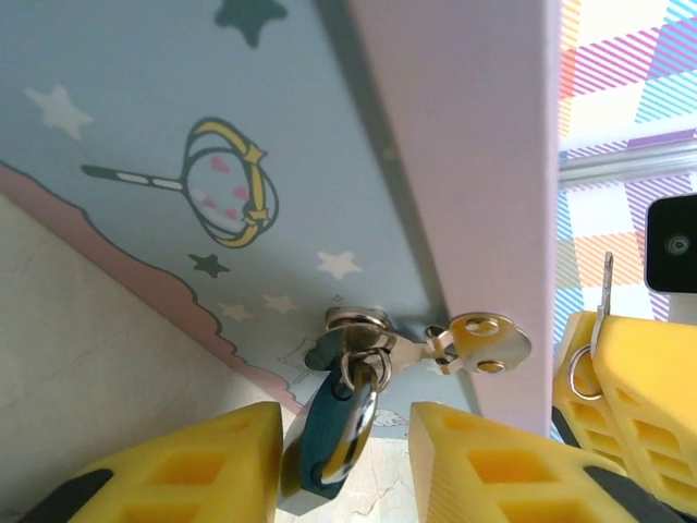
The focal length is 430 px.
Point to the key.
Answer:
(604, 287)

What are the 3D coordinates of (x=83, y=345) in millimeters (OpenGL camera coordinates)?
(-44, -14, -73)

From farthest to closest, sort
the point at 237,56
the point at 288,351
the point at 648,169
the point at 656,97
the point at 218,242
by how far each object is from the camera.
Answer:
the point at 648,169 > the point at 656,97 > the point at 288,351 > the point at 218,242 > the point at 237,56

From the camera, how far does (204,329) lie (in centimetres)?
9.2

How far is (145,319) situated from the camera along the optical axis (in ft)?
0.281

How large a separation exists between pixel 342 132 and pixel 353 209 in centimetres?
1.2

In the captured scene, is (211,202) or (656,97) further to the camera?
(656,97)

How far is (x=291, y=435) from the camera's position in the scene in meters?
0.088

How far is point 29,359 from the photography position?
6.5cm

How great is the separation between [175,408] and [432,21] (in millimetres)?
87

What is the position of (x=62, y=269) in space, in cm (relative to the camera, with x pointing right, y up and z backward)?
(-4.7, -0.1, -7.1)

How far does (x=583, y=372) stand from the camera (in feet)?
0.377

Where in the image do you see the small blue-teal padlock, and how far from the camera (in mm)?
(331, 430), 78 mm

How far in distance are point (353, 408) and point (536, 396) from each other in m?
0.043

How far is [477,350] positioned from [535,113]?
0.045m

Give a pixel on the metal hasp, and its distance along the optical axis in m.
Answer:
[479,340], 0.072 m

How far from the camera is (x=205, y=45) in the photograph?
4.2 centimetres

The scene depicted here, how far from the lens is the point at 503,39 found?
36 mm

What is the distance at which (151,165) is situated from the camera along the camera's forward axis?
5.5 cm

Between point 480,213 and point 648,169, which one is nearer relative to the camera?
point 480,213
